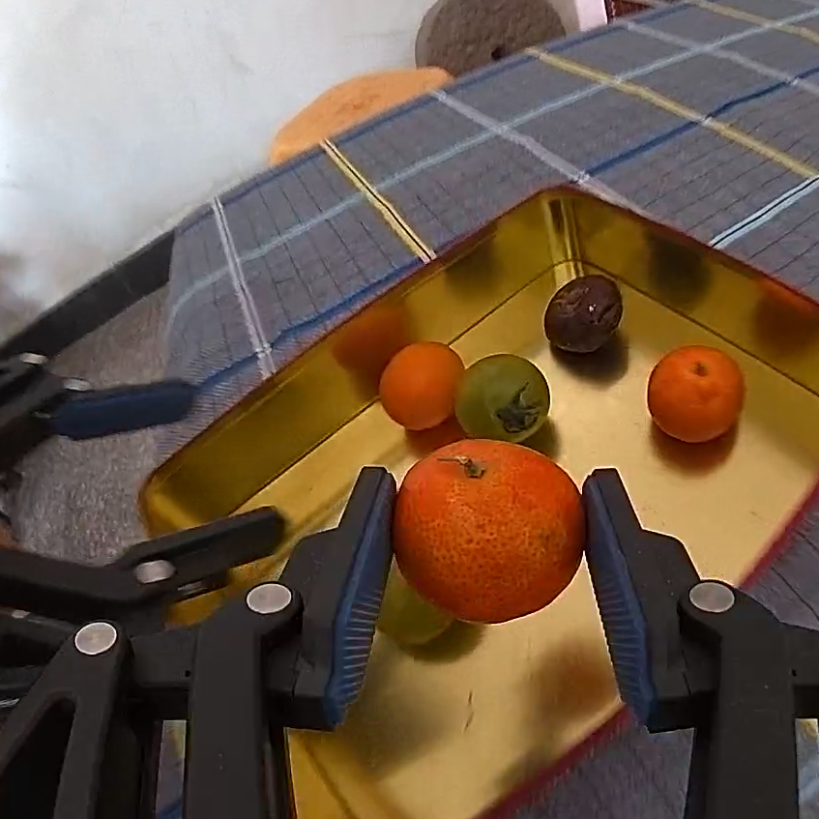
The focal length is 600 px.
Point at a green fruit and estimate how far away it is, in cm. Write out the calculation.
Location: (504, 393)
Edges: (458, 390), (549, 404)
Apparent span = √((549 − 458)² + (404 − 390)²) = 92 px
Physical span ≈ 3.5 cm
Depth = focal length × physical span / apparent span = 600 × 3.5 / 92 = 22.8 cm
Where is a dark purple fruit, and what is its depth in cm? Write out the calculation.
Location: (585, 309)
Edges: (544, 313), (621, 313)
Apparent span = 621 − 544 = 77 px
Physical span ≈ 3.4 cm
Depth = focal length × physical span / apparent span = 600 × 3.4 / 77 = 26.5 cm
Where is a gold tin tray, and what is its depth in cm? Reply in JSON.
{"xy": [455, 729], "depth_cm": 16.6}
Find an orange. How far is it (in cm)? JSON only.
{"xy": [488, 514], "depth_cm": 10.5}
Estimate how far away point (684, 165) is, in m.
0.352
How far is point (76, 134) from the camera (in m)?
1.290
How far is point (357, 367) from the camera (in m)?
0.257
